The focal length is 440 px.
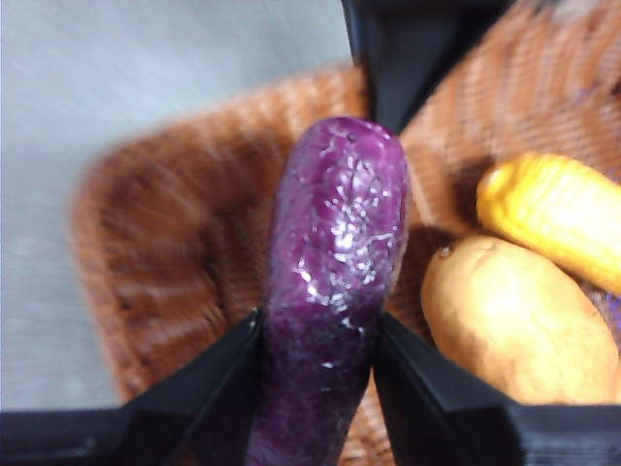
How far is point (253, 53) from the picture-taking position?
1.074 ft

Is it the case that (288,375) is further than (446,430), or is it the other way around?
(288,375)

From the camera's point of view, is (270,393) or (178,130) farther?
(178,130)

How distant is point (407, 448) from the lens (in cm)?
9.8

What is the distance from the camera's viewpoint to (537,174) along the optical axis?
20.2 centimetres

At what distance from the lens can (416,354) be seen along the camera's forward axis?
0.099m

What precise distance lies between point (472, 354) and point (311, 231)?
0.113 meters

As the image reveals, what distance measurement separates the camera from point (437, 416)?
80 mm

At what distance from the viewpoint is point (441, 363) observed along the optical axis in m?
0.095

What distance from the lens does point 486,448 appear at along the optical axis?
6.3 centimetres

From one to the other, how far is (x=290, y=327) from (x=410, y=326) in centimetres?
14.5

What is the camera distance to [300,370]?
108mm

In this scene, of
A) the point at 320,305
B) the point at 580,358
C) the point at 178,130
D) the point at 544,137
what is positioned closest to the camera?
the point at 320,305

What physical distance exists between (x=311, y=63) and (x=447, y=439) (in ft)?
0.956

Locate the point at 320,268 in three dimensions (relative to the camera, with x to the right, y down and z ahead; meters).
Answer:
(0.001, 0.008, 0.100)

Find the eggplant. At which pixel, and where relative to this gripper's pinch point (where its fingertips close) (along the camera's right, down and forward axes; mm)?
[335,273], offset (4, -18, -32)

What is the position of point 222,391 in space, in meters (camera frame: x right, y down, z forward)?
(-0.019, 0.032, 0.090)

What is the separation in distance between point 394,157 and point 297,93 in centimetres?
10.7
